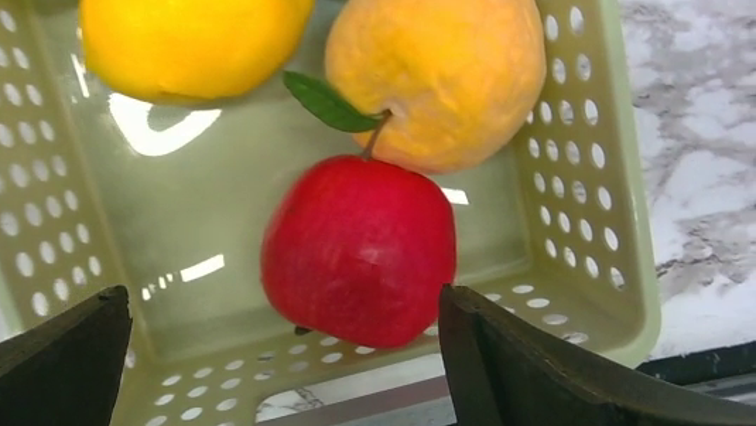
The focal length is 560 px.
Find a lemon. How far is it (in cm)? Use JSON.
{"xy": [191, 7], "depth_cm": 18.0}
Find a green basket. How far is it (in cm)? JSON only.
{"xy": [36, 213], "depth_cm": 20.4}
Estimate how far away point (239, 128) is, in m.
0.25
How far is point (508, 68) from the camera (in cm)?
17.1
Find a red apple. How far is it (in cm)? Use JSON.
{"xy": [358, 248], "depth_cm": 18.4}
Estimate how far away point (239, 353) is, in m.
0.26
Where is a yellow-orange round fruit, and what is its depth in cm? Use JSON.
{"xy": [445, 57], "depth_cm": 16.6}
